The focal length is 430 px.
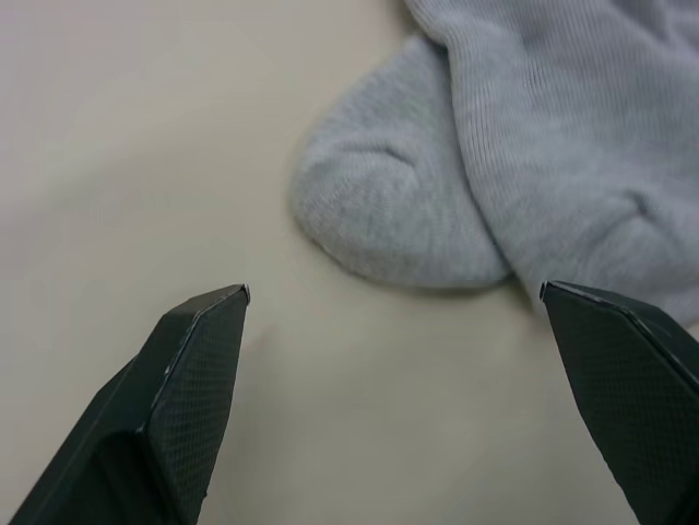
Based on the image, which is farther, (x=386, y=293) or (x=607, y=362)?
(x=386, y=293)

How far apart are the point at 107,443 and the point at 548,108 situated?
0.14 meters

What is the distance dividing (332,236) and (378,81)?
0.176ft

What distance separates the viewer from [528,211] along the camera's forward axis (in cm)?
11.2

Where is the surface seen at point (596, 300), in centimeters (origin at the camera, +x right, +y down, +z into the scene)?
(4.7, 0.7, 8.1)

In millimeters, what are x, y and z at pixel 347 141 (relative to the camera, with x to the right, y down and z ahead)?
(-1, -35, 126)

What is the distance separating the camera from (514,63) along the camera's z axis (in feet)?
0.44

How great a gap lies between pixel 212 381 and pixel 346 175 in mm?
68

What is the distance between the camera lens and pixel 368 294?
119 mm

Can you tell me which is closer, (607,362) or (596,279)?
(607,362)

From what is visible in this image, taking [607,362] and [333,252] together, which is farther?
[333,252]

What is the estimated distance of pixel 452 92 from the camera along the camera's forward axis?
133 millimetres

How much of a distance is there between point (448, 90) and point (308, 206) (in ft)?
0.20

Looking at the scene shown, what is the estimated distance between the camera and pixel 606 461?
0.246 feet

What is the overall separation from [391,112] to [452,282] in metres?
0.06

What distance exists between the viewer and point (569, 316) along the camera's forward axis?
0.294 ft

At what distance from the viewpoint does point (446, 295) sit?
0.12m

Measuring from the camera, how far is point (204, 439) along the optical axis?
72 mm

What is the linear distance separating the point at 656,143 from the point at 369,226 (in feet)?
0.30

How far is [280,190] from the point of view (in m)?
0.13

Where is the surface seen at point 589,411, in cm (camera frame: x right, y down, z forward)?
(4.6, 2.9, 8.1)
